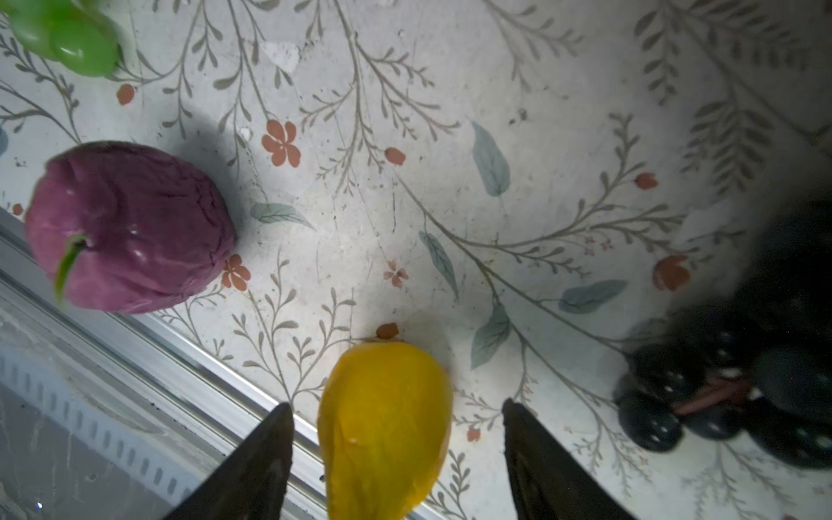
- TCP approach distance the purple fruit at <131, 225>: 2.4 cm
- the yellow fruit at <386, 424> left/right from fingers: left 0.6 cm
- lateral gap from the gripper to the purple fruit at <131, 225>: left 8.8 cm
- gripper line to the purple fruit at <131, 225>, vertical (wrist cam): up 5.4 cm
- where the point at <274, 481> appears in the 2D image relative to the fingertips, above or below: below
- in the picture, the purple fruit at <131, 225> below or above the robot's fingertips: above
